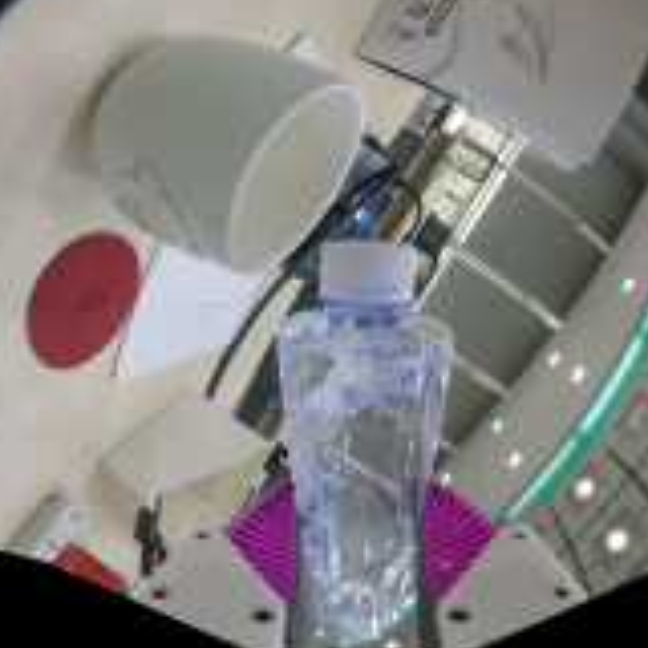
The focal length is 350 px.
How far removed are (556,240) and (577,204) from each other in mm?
653

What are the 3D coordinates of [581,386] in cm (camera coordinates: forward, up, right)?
(301.2, -64.8, 273.3)

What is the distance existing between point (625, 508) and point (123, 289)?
2.83 metres

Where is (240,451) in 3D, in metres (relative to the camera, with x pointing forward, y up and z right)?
(0.353, -0.134, -0.091)

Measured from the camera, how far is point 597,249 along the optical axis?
3862 millimetres

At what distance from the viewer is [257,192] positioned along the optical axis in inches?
6.27

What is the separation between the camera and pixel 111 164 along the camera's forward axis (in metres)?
0.10

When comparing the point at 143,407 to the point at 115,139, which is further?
the point at 143,407

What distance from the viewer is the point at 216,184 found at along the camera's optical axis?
91mm

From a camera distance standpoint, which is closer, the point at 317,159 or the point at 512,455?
the point at 317,159

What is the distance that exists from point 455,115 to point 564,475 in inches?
175.01

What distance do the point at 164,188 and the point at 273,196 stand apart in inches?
2.72

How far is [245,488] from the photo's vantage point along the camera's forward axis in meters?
0.43

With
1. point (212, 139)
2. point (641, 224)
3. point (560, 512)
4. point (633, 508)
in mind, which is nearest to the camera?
point (212, 139)

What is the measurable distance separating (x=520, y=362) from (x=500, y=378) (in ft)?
1.34

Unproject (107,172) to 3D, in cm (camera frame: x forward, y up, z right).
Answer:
(10.6, 5.8, -8.4)

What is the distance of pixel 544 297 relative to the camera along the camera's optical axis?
170.92 inches

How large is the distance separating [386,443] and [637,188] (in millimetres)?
5967

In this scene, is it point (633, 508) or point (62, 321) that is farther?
point (633, 508)

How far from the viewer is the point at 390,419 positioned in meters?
0.09

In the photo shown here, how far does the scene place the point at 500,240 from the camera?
433.8 cm

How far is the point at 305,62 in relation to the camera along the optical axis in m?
0.10

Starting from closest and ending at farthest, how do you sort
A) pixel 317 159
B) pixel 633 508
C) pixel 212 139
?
1. pixel 212 139
2. pixel 317 159
3. pixel 633 508
